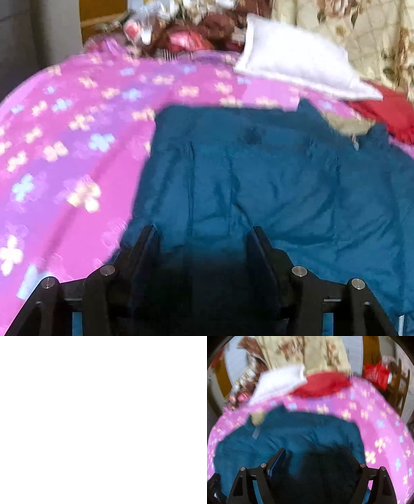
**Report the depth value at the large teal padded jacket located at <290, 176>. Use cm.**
15.0

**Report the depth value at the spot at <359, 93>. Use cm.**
43.4

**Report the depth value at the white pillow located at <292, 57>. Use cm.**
48.5

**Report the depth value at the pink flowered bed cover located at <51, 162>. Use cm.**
21.7

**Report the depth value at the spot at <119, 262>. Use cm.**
7.7

